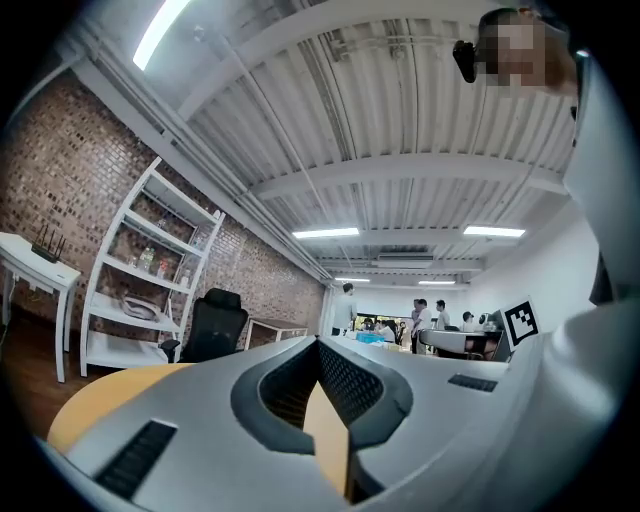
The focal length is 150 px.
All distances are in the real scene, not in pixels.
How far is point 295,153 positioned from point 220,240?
1773mm

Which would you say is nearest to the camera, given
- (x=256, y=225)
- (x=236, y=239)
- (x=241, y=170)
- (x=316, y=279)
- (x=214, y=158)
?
(x=214, y=158)

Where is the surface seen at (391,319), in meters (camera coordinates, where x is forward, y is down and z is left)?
(4.615, 2.201, -2.479)

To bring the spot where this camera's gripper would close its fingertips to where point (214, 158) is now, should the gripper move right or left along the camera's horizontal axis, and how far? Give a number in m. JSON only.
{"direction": "left", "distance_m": 1.306}

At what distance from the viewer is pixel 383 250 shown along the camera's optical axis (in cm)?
387.2

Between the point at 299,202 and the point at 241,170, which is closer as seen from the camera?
the point at 241,170

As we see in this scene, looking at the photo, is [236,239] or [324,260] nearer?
[236,239]

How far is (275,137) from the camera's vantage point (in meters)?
1.575

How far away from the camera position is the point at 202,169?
1.741 metres

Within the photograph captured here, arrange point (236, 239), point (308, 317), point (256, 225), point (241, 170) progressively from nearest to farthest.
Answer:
point (241, 170) → point (236, 239) → point (256, 225) → point (308, 317)

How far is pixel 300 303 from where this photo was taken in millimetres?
4595

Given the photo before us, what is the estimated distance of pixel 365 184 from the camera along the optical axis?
6.793 ft

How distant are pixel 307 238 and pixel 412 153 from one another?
269.2 centimetres

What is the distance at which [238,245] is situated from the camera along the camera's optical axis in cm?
253.1

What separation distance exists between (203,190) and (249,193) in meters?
0.724

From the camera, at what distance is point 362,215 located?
275.7 cm

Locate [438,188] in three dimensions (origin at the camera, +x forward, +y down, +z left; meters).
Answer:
(1.772, -0.979, -1.763)

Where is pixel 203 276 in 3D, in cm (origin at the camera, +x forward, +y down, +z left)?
(190.4, 31.9, 169.4)

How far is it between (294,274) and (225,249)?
229.9 centimetres

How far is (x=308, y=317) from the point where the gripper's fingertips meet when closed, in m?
5.405

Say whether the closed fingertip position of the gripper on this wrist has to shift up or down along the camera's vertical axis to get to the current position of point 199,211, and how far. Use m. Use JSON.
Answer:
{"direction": "up", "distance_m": 0.515}

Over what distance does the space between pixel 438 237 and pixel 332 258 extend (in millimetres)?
3172

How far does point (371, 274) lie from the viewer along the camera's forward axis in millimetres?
5146

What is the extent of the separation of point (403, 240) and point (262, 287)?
307.1 cm

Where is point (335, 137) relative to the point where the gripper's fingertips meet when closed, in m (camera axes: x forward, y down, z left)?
(1.375, -1.416, -0.189)

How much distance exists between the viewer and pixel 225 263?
89.51 inches

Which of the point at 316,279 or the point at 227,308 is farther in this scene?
the point at 316,279
